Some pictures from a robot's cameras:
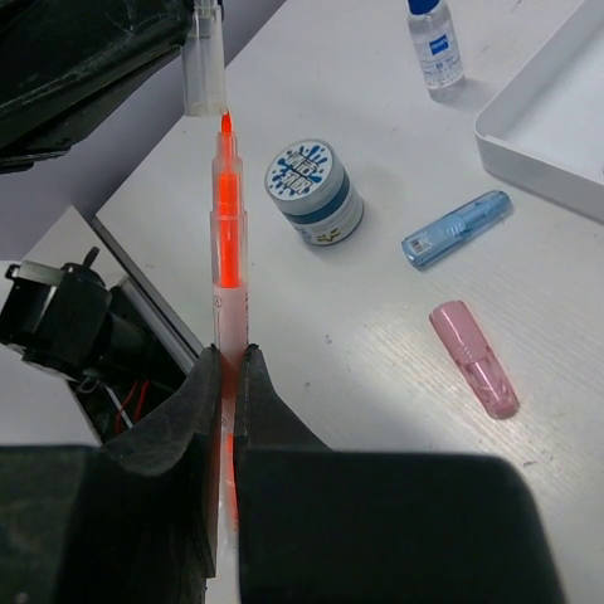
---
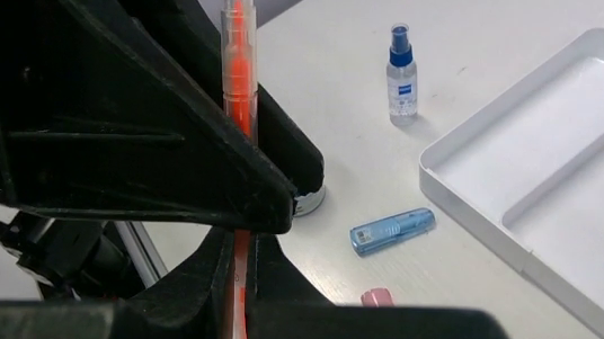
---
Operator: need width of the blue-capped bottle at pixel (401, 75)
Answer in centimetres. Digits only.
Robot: 3.0
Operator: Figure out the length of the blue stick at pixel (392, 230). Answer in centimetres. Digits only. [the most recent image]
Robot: 8.6
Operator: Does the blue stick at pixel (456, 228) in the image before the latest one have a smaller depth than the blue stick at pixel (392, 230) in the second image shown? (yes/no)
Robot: yes
